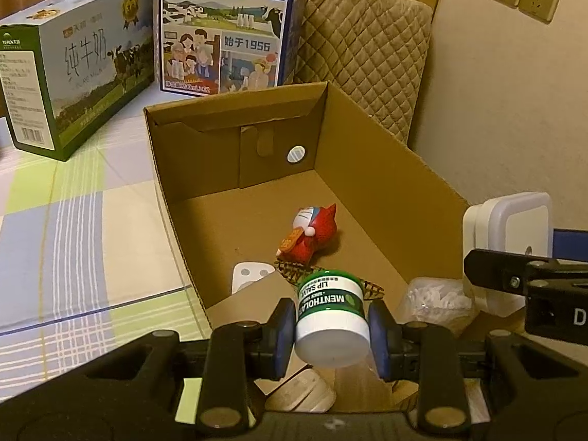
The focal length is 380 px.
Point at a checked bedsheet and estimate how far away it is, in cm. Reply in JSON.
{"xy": [35, 222], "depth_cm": 35.4}
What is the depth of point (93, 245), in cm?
35.4
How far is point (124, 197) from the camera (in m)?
0.411
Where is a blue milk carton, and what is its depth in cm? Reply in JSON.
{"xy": [230, 15], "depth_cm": 50.6}
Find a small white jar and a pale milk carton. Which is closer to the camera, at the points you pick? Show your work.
Small white jar: at (329, 322), depth ~ 13.5 cm
Pale milk carton: at (70, 67), depth ~ 39.1 cm
Comparison: 13.5 < 39.1
Closer to the camera: small white jar
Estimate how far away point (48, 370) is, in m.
0.245
